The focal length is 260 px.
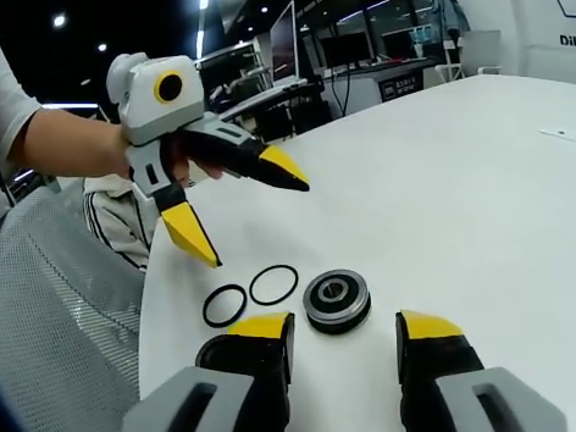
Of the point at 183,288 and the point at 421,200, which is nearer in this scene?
the point at 421,200

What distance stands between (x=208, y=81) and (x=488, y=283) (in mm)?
3913

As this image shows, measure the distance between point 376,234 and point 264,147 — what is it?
12.1 cm

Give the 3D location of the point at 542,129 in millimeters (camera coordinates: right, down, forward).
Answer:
(378, -124, 230)

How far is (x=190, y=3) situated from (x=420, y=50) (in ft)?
10.588

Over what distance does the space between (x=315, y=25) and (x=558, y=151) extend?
197.61 inches

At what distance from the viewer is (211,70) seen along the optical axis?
3217 mm

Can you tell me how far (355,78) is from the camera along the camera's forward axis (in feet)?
6.063

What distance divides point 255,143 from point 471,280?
0.648 feet

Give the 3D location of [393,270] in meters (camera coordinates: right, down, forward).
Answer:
(0.074, 0.040, 0.172)

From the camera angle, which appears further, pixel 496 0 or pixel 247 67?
pixel 247 67

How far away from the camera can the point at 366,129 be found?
18.08 inches

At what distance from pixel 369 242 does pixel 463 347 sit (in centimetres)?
14.6

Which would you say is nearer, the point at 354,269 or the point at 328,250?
the point at 354,269

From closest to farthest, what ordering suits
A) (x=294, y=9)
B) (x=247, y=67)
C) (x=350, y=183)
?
(x=350, y=183) → (x=294, y=9) → (x=247, y=67)

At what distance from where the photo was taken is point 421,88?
1.845 m

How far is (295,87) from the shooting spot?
0.616 metres

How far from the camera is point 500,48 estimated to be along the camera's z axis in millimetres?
1211

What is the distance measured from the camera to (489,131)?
0.944 ft

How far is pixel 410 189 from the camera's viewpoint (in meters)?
0.246

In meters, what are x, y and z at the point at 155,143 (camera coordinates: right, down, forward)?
(-0.117, -0.058, 0.197)

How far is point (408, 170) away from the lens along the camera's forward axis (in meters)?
0.280

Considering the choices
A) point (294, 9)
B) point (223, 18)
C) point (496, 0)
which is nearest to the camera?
point (294, 9)
